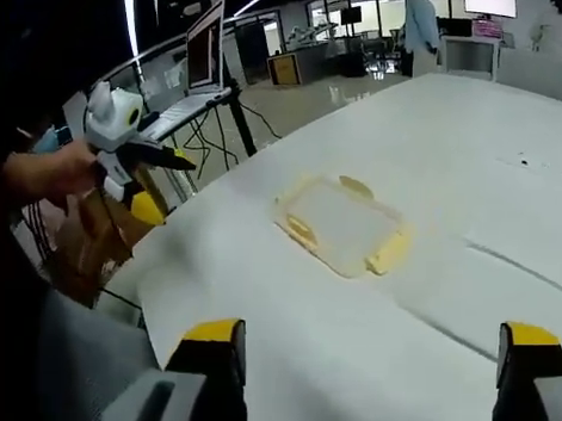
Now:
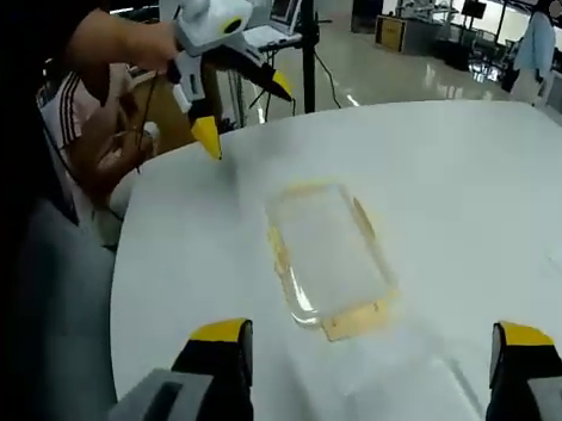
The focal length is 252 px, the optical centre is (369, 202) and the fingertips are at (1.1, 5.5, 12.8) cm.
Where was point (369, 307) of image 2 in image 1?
[395, 235]
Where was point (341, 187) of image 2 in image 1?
[325, 180]
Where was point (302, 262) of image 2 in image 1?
[329, 233]
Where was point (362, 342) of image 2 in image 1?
[404, 262]
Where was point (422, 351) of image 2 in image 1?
[449, 247]
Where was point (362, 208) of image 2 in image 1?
[352, 179]
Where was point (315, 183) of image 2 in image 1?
[307, 181]
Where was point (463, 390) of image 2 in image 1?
[496, 257]
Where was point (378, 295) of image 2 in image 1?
[396, 227]
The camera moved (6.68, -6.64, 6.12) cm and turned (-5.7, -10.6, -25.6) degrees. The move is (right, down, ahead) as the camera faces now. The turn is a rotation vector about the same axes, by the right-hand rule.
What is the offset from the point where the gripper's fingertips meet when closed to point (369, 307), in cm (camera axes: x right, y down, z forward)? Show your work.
Same point in image 1: (395, 235)
Lens distortion: too large to triangulate
Depth ≈ 22.7 cm
Right of the camera ≈ 0.0 cm
Down from the camera ≈ 10.0 cm
From the fingertips = (right, down, depth) - fingertips = (0.0, 10.0, 22.7) - (1.1, 5.5, 12.8) = (-1.1, 4.5, 9.9) cm
Between the fingers? no
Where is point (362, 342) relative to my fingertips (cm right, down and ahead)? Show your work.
Same point in image 1: (404, 262)
Lens distortion: too large to triangulate
Depth ≈ 20.3 cm
Right of the camera ≈ -0.7 cm
Down from the camera ≈ 12.7 cm
From the fingertips = (right, down, depth) - fingertips = (-0.7, 12.7, 20.3) - (1.1, 5.5, 12.8) = (-1.8, 7.2, 7.5) cm
Between the fingers? no
